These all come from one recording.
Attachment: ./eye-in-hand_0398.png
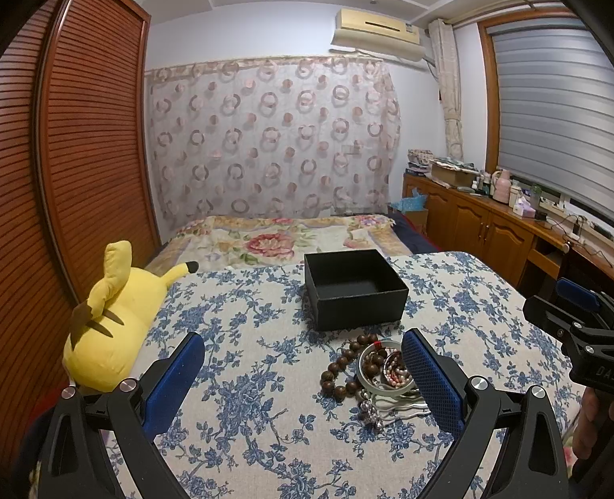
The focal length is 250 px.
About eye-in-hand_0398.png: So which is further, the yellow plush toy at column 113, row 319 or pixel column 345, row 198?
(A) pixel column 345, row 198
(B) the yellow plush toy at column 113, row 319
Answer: (A)
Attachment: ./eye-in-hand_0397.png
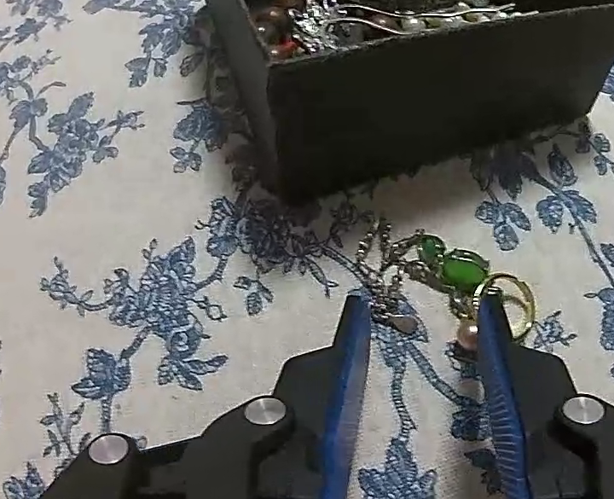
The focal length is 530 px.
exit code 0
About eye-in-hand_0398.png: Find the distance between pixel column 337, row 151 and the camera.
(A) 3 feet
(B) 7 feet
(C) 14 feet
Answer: (B)
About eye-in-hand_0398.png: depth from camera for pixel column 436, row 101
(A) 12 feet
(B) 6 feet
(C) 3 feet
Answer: (B)
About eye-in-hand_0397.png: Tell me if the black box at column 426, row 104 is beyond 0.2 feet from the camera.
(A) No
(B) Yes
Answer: (B)
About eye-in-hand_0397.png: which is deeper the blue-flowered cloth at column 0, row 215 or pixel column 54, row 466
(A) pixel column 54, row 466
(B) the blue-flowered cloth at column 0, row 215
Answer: (B)
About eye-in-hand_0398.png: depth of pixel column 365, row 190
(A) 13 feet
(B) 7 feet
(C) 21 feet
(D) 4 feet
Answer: (B)
